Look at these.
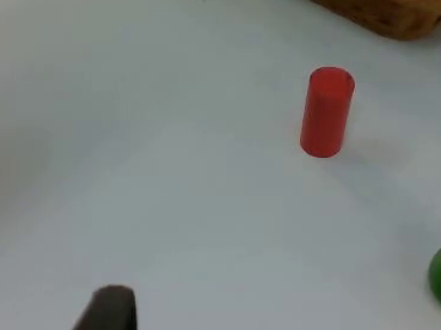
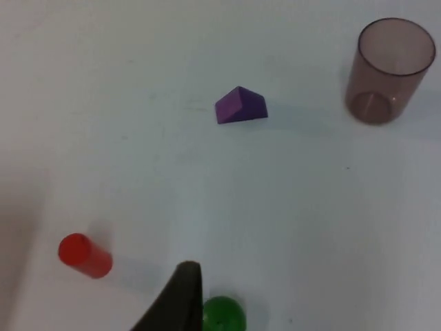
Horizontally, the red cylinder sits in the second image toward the left.
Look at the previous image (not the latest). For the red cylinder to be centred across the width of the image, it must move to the left.
